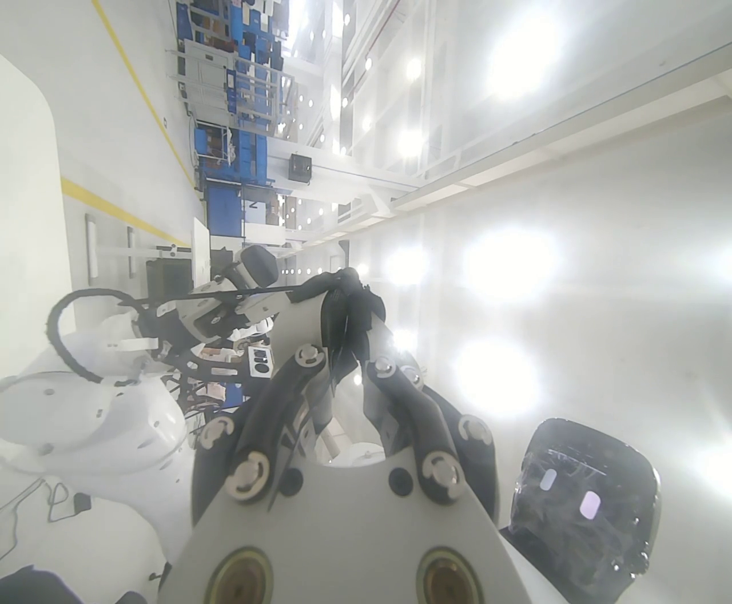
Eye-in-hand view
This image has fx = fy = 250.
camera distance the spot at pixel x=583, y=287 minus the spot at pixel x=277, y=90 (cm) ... -135
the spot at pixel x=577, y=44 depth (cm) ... 302
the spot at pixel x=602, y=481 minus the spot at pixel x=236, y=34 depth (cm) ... -364
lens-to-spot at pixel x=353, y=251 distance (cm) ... 681
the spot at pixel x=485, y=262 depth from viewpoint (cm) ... 408
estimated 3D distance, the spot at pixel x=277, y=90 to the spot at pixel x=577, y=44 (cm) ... 427
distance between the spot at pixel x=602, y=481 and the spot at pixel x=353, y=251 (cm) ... 664
